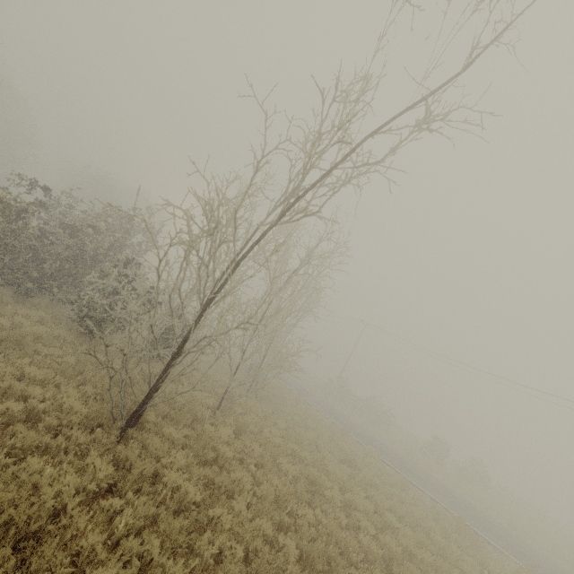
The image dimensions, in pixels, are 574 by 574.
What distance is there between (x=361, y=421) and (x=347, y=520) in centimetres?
2552

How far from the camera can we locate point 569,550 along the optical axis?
2066 centimetres

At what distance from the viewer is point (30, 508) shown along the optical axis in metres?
3.94

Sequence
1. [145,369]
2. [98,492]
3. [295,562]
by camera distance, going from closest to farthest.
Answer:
[98,492]
[295,562]
[145,369]

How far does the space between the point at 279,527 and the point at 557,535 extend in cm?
3197

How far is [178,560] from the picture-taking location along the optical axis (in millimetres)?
4684

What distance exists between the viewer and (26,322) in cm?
988

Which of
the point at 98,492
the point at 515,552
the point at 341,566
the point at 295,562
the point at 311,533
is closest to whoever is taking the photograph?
the point at 98,492

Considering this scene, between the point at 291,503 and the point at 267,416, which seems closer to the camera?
the point at 291,503

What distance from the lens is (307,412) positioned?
20.7 meters

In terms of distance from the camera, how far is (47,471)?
482 centimetres

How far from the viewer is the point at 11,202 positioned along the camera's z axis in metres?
10.4

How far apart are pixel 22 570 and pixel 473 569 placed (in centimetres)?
1221

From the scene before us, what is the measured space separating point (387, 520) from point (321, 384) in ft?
114

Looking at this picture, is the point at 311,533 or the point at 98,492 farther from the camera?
the point at 311,533

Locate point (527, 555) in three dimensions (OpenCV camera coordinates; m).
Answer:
(12.00, 13.39, 14.30)

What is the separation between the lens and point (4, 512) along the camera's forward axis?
3611 millimetres

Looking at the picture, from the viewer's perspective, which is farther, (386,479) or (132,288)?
(386,479)
